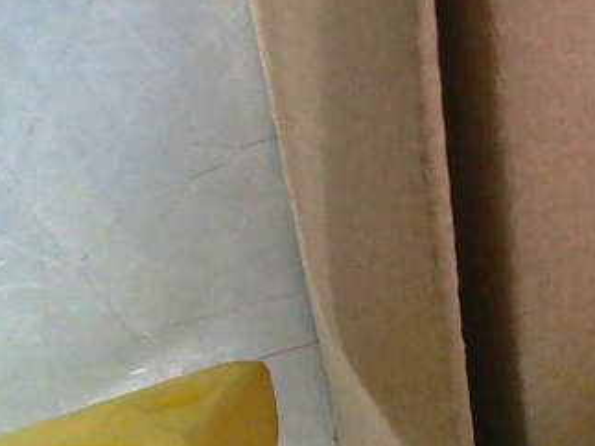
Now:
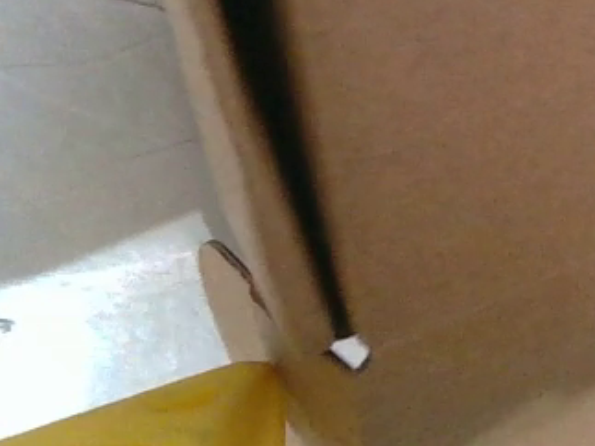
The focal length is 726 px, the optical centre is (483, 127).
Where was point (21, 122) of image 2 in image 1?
out of view
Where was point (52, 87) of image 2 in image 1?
out of view
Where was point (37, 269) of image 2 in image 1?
out of view
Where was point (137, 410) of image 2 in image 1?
on the gripper
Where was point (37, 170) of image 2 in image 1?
out of view
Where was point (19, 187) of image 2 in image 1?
out of view
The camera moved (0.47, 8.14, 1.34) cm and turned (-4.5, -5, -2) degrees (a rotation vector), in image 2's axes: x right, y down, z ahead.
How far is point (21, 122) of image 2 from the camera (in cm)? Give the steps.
In image 1: out of view, so can't triangulate
Estimated depth ~ 10.1 cm
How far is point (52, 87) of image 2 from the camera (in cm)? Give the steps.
In image 1: out of view, so can't triangulate
Estimated depth ~ 10.2 cm
